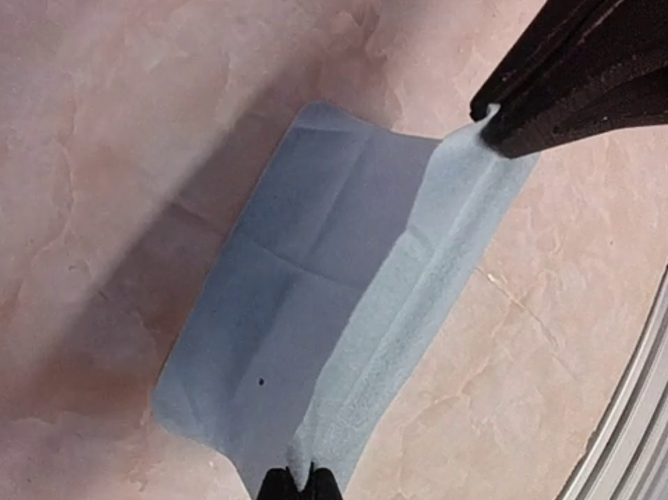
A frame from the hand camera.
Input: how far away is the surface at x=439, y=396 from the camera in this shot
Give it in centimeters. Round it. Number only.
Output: 19
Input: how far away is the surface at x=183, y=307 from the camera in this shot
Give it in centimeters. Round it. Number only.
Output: 16
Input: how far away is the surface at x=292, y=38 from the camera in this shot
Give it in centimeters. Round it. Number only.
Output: 18
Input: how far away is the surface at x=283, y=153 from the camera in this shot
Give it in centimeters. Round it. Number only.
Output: 18
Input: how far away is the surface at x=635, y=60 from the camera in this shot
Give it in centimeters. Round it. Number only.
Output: 8
